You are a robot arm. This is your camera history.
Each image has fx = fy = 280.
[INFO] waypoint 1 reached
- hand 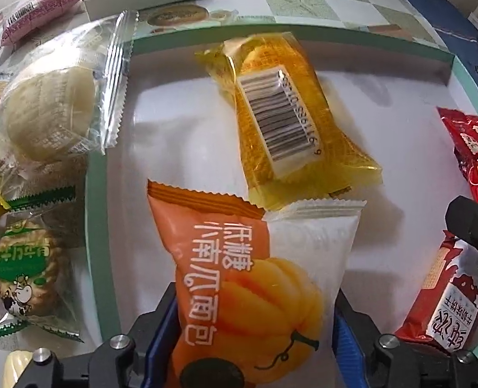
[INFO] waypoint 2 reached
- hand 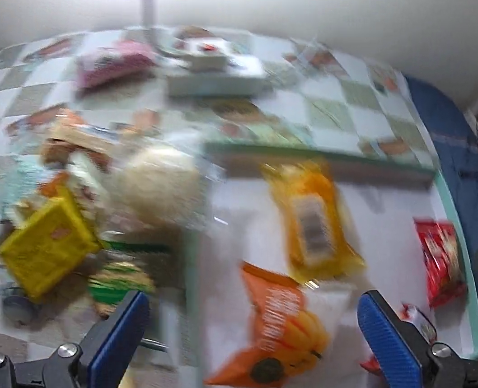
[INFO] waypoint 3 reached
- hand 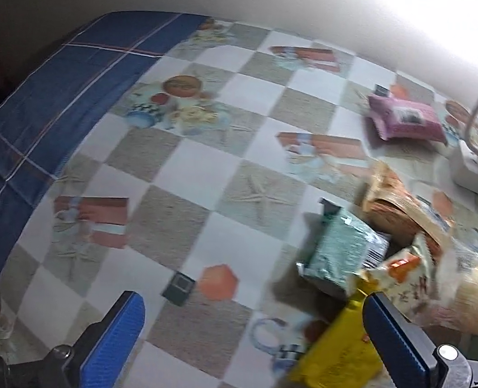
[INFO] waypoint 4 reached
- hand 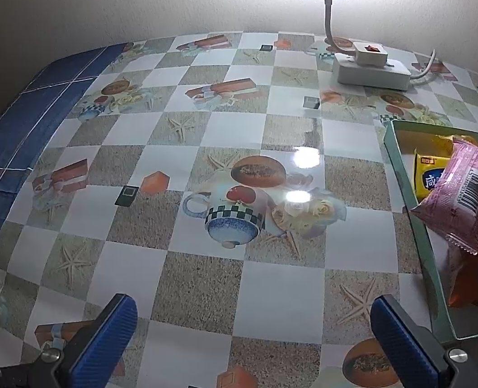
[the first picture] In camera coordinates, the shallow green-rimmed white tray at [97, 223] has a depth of 4.5 inches.
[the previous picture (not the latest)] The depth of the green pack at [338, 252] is 7.6 inches.
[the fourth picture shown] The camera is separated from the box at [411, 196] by 8.6 inches.
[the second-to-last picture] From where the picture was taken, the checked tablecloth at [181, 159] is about 10.5 inches away.
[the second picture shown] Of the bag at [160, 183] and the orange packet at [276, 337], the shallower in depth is the orange packet.
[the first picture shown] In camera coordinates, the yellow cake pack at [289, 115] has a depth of 4.7 inches.
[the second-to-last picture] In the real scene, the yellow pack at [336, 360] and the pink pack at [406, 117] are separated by 9.8 inches, point to point.
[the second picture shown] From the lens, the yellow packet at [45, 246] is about 6.6 inches away.
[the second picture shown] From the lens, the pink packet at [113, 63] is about 11.0 inches away.
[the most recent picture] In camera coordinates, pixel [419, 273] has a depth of 7.7 inches.
